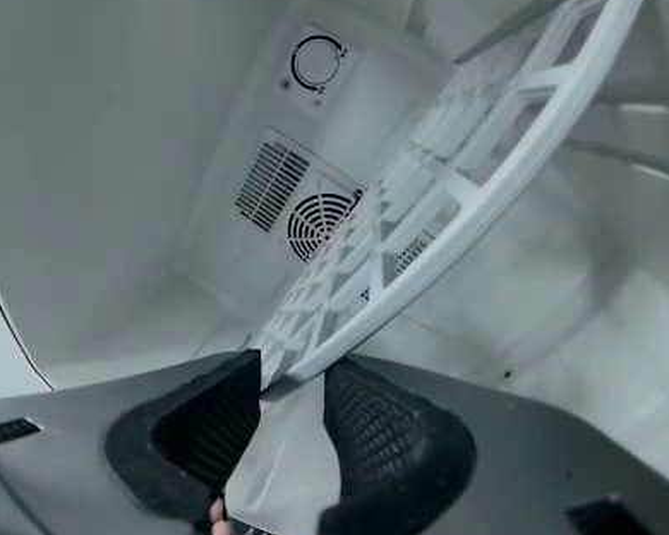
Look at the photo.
How far does the camera sit from the fan vent near 307,211? [mm] -> 241
Say whether the surface at 295,187 is located less than 100 millimeters from the camera that shot this. -> no
What's the extra depth of the surface at 529,273 beyond the surface at 331,91? [mm] -> 55
Quick check: how far is the surface at 295,187 from the fan vent near 307,211? [mm] -> 26
